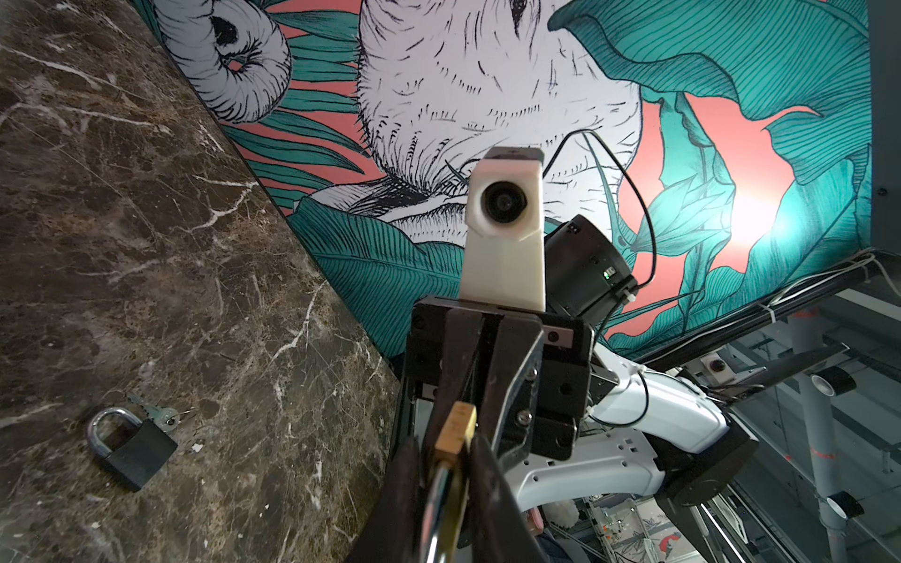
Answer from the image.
What distance is the black padlock at (134,451) from the camera at in cm?
about 20.5 centimeters

The black padlock at (134,451) is to the right of the end effector, true? True or false?
false

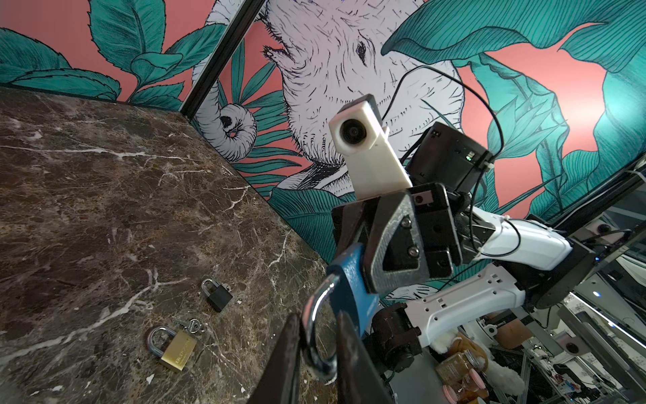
What distance is the black padlock at (218,295) from the camera at in cm?
about 35.1 centimeters

The brass padlock at (177,347) is to the right of the end effector, true? True or false?
false

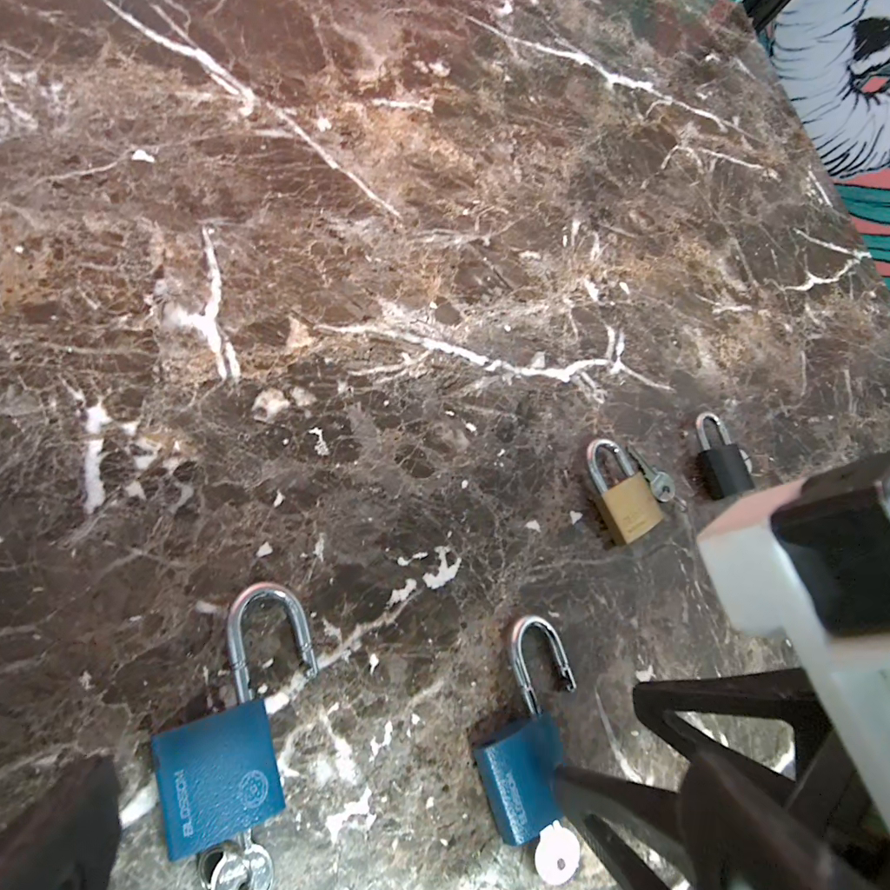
What distance is the black padlock at (720,465) from the camera at in cm?
about 34.7 centimeters

The black padlock at (720,465) is to the right of the end effector, true? True or false?
true

